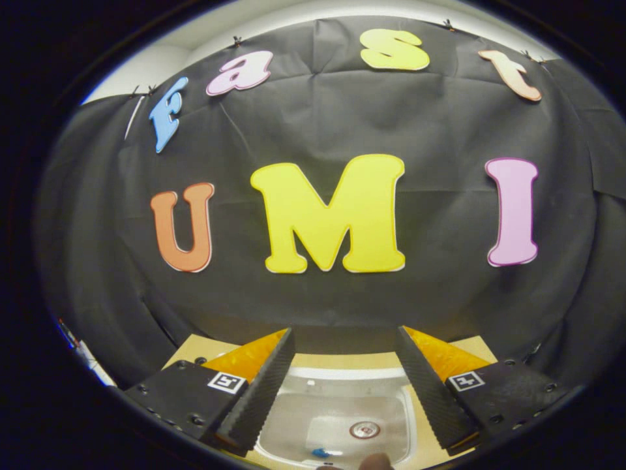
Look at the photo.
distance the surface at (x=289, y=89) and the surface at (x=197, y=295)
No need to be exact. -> Around 75 cm
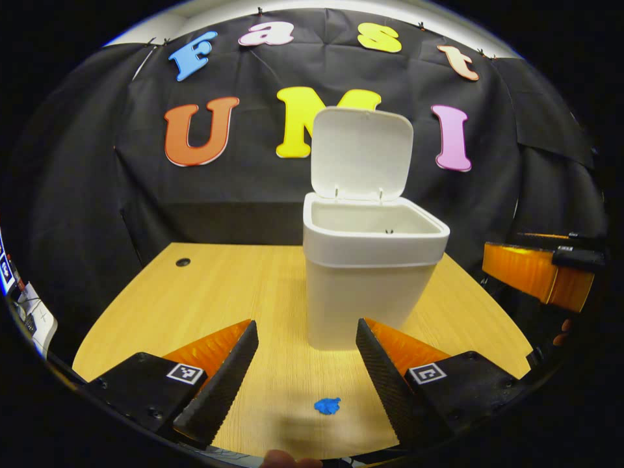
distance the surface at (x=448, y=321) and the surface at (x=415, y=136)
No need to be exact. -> Around 65 cm
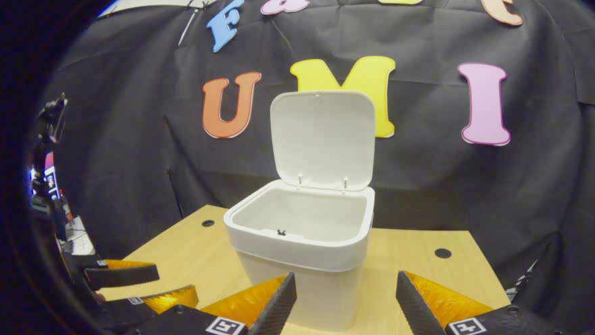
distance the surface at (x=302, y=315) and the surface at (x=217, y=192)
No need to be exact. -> Around 75 cm
